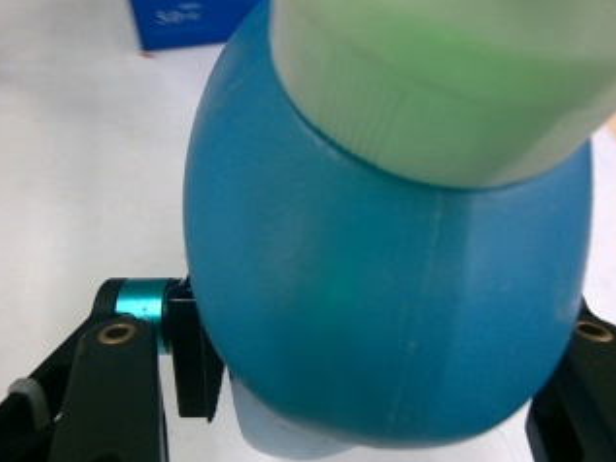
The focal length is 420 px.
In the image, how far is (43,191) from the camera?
0.889ft

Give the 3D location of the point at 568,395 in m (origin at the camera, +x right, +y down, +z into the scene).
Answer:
(0.039, 0.025, 0.066)

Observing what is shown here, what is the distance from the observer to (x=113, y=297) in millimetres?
81

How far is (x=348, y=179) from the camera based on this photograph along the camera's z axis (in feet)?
0.16

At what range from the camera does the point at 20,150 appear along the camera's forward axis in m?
0.28

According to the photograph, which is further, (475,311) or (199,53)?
(199,53)

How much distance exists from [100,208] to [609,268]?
34.0 centimetres

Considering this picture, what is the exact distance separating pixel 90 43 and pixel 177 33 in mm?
77

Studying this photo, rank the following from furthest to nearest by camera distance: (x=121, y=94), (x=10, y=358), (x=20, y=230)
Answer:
(x=121, y=94)
(x=20, y=230)
(x=10, y=358)

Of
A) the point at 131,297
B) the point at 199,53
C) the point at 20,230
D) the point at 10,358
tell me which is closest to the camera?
the point at 131,297

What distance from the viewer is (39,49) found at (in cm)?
33.2

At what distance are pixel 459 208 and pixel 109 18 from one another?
0.41 m

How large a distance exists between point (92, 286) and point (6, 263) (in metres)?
0.06

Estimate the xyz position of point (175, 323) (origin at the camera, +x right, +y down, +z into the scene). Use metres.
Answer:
(-0.026, 0.018, 0.080)

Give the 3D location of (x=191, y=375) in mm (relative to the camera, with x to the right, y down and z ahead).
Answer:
(-24, 30, 86)

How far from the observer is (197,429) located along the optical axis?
216 millimetres

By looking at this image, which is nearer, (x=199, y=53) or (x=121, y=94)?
(x=121, y=94)

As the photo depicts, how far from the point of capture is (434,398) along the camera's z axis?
0.178 ft

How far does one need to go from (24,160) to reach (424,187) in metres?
0.32

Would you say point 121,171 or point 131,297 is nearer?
point 131,297

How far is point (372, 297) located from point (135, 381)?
3.6 centimetres

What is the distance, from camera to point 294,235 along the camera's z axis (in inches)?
2.01

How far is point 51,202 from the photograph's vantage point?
268 millimetres
